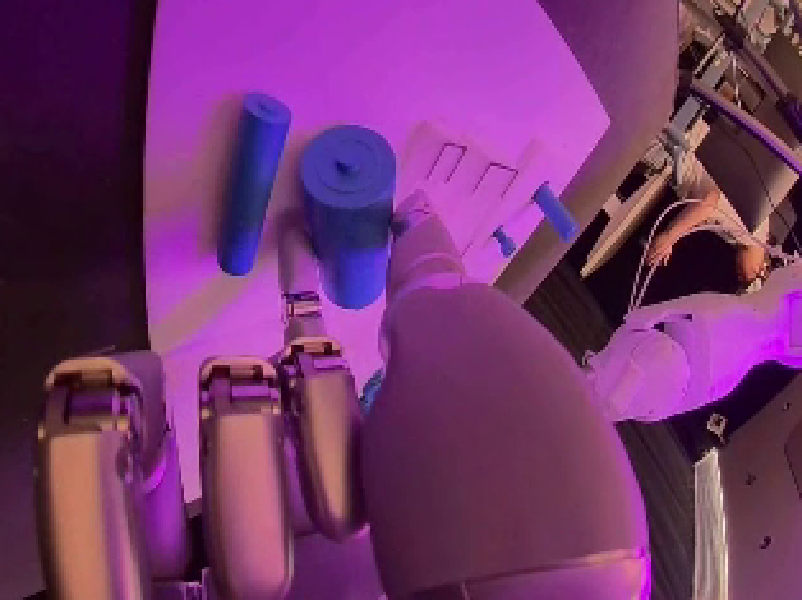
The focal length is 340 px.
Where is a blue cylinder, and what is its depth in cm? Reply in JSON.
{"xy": [348, 169], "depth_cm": 10.7}
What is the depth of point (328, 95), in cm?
10.5
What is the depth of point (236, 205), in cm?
9.8
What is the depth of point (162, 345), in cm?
13.3
